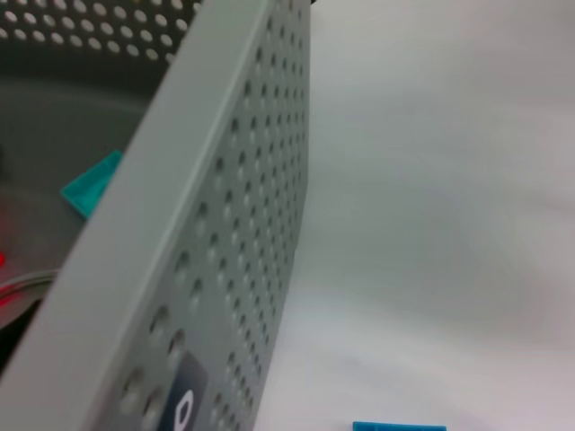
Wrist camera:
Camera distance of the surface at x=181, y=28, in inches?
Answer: Roughly 9.4 in
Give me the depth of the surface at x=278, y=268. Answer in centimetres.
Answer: Roughly 19.4 cm
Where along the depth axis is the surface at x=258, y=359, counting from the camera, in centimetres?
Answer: Roughly 18.5 cm
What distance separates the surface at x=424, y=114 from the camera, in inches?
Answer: Roughly 11.0 in
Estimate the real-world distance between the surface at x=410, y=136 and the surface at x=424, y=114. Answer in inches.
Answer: Roughly 0.7 in
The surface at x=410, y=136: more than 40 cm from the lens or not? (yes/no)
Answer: No
